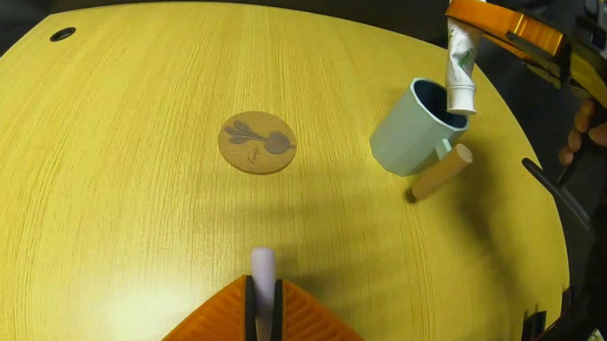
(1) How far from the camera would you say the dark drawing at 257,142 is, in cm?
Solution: 28.3 cm
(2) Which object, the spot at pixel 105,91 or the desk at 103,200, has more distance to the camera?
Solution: the spot at pixel 105,91
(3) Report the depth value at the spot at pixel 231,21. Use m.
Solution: 0.411 m
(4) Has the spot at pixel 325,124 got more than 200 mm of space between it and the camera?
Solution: yes
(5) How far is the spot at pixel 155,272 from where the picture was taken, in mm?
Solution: 188 mm
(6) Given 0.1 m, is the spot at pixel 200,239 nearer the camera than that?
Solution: no
